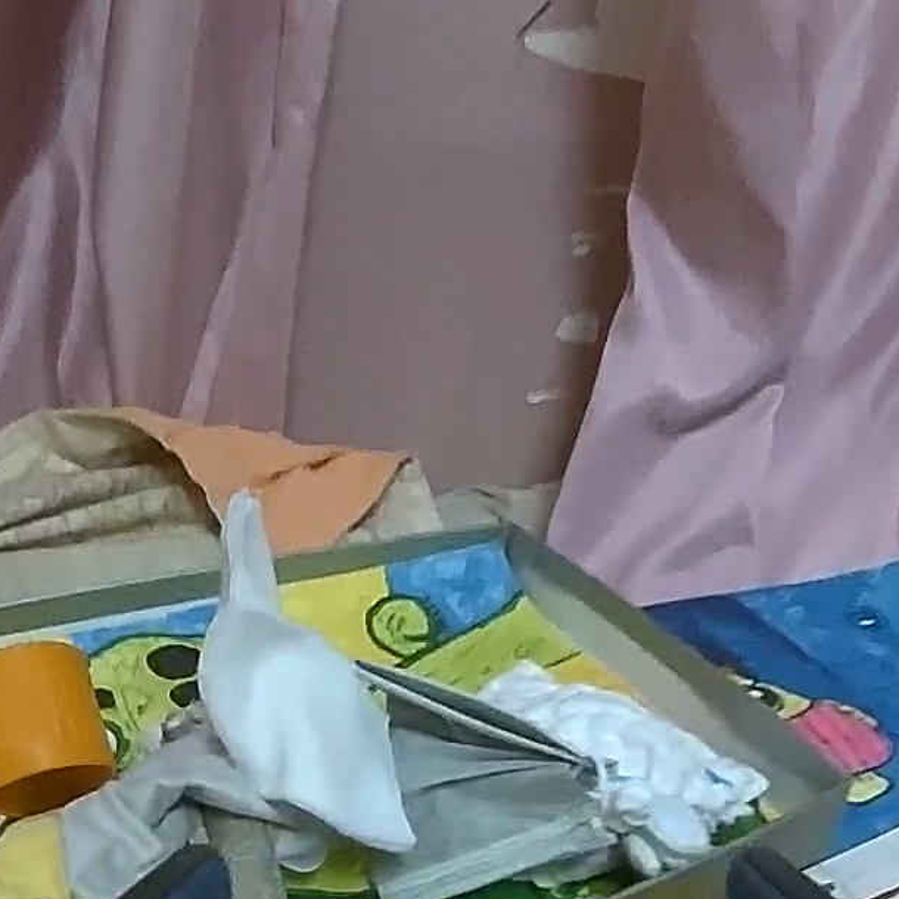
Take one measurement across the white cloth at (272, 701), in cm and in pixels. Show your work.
Real size: about 4.9 cm
Edge pixels: (215, 736), (345, 658)
Size in the image = sqrt((345 - 215)^2 + (736 - 658)^2) = 152 px
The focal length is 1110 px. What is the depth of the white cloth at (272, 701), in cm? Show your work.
Distance = focal length * real size / size in the image = 1110 * 4.9 / 152 = 35.8 cm
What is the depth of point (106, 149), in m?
0.519
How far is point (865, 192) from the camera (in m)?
0.571
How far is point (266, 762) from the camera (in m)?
0.324
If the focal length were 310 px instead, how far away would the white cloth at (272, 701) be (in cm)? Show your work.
Distance = focal length * real size / size in the image = 310 * 4.9 / 152 = 10.0 cm
